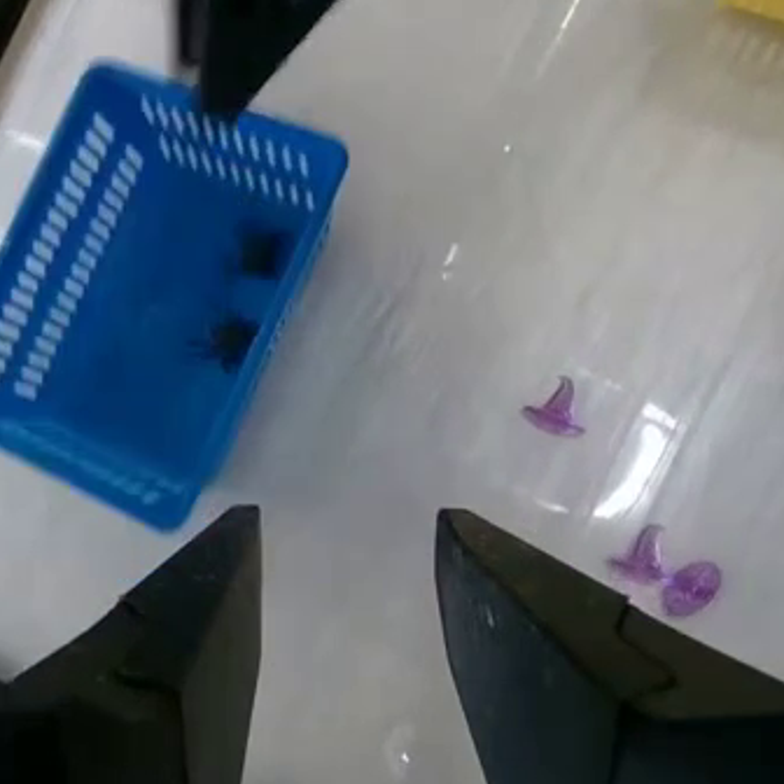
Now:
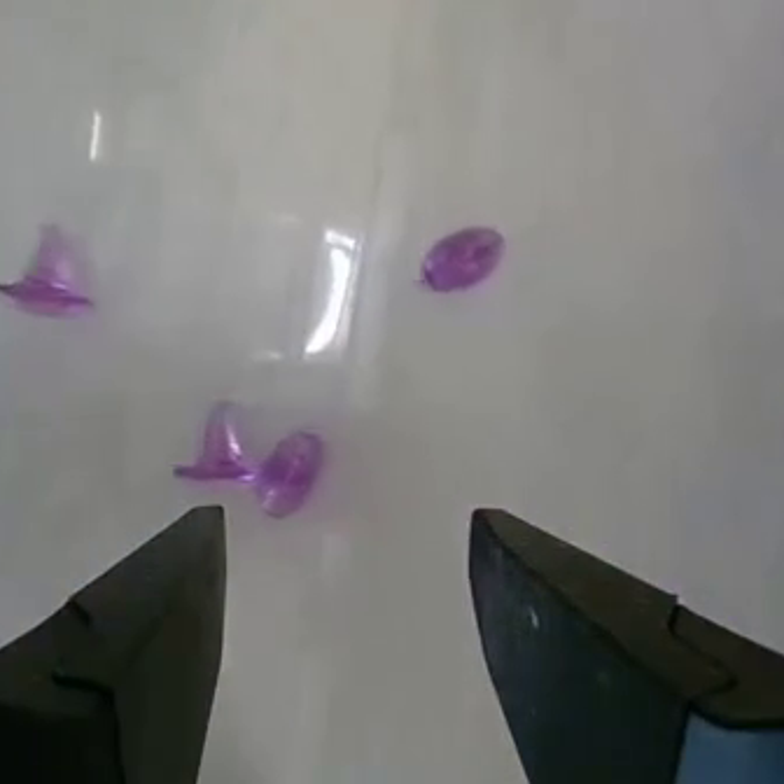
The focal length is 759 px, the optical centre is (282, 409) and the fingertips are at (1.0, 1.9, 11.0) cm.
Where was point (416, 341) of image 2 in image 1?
out of view
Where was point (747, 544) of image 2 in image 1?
out of view
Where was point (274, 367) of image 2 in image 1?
[697, 512]
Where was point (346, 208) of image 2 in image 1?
[783, 416]
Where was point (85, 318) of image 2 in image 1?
[573, 441]
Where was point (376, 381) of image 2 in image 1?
[775, 544]
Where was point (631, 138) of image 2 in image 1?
out of view
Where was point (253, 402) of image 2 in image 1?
[675, 532]
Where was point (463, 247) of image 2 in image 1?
out of view
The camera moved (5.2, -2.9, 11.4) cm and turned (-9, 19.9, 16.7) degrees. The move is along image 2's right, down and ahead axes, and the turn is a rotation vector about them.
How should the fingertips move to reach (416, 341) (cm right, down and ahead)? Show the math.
Same point in image 1: out of view, so can't triangulate
Depth by eye ≈ 21.0 cm
Right of the camera = (x - centre x) × depth / focal length = (416 - 282) × 21.0 / 759 = 3.7 cm
Down from the camera = (y - centre y) × depth / focal length = (341 - 409) × 21.0 / 759 = -1.9 cm
From the fingertips = (right, down, depth) - fingertips = (3.7, -1.9, 21.0) - (1.0, 1.9, 11.0) = (2.7, -3.8, 10.0) cm
Between the fingers? no
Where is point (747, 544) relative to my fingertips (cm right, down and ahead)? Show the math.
Same point in image 1: out of view, so can't triangulate
Depth by eye ≈ 22.6 cm
Right of the camera ≈ 14.0 cm
Down from the camera ≈ 4.1 cm
From the fingertips = (right, down, depth) - fingertips = (14.0, 4.1, 22.6) - (1.0, 1.9, 11.0) = (13.0, 2.2, 11.6) cm
Between the fingers? no
